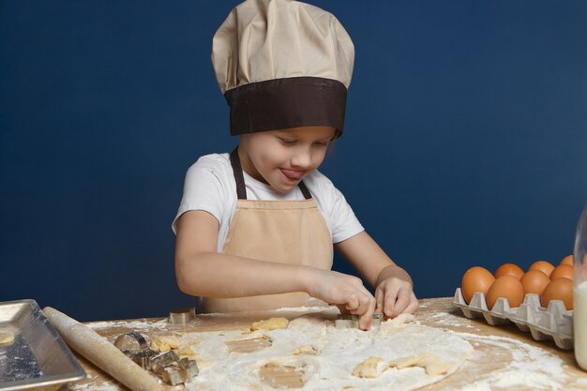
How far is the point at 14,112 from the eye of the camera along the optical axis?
7.00 feet

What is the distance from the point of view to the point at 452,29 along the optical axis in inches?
95.1

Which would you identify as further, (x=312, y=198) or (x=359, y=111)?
(x=359, y=111)

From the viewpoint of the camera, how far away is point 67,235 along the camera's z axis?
222 cm

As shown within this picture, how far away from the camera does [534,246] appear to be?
98.1 inches

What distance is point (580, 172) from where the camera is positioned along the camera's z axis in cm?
247

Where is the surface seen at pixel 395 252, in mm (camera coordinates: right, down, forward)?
(373, 210, 2410)

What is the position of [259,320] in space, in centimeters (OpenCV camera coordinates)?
(-6, 23, 119)

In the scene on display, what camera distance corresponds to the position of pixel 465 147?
96.2 inches

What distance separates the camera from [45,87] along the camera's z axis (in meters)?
2.15

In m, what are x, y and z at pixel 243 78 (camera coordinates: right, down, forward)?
(-0.11, -0.25, 1.40)

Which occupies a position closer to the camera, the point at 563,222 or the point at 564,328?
the point at 564,328

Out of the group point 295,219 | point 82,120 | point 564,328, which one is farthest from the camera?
point 82,120

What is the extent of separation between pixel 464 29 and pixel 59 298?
1.73 metres

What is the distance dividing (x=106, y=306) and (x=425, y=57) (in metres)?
1.44

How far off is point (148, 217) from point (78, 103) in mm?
443

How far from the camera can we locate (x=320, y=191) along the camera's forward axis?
1707mm

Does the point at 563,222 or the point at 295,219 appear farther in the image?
the point at 563,222

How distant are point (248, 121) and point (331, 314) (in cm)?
44

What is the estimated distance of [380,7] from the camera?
2.36 metres

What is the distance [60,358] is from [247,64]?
77 centimetres

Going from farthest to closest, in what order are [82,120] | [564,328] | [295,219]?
[82,120]
[295,219]
[564,328]

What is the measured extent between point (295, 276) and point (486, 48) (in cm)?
159
